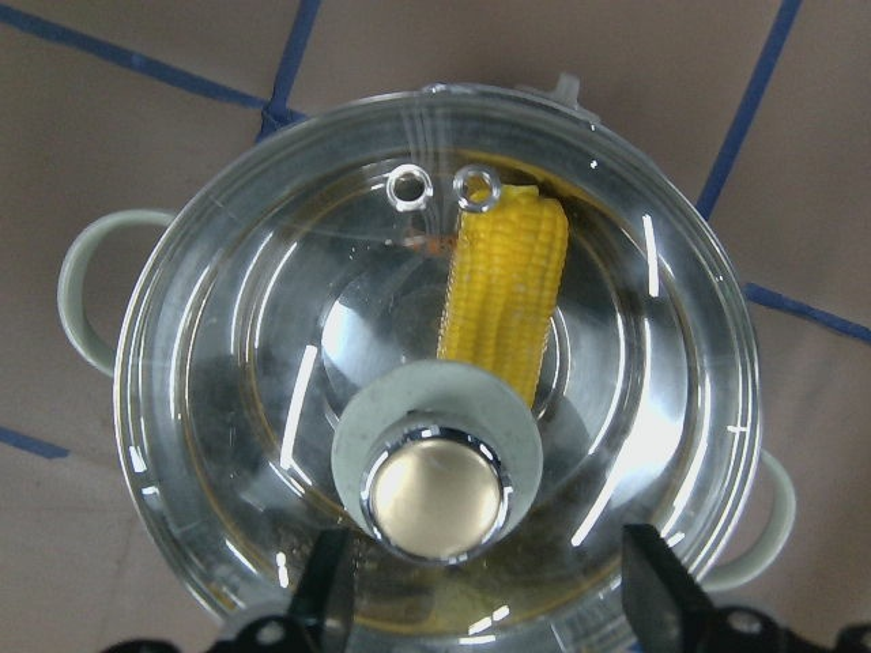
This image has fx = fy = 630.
which closer to hand, the lid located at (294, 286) or the corn: corn
